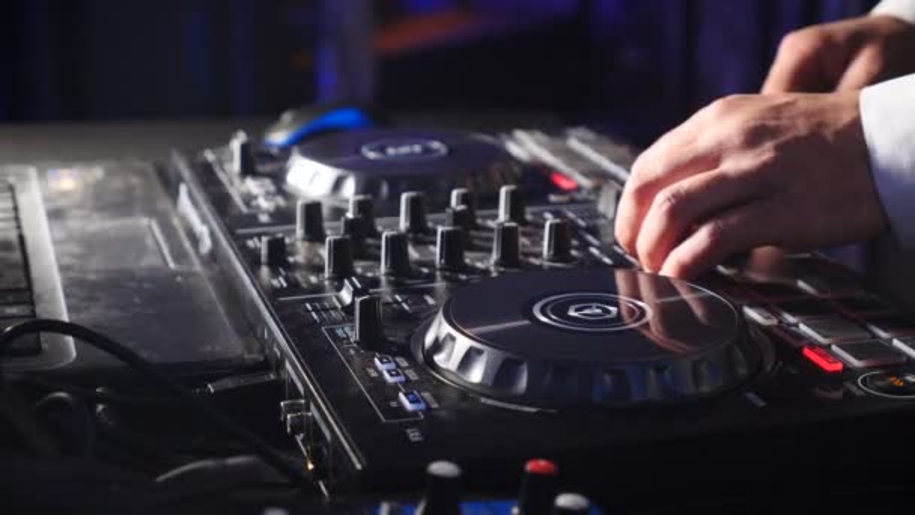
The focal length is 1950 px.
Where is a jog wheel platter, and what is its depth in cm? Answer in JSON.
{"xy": [587, 341], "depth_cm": 85.0}
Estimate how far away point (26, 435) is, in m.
0.769
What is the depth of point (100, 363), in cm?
91.4
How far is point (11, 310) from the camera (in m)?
0.973
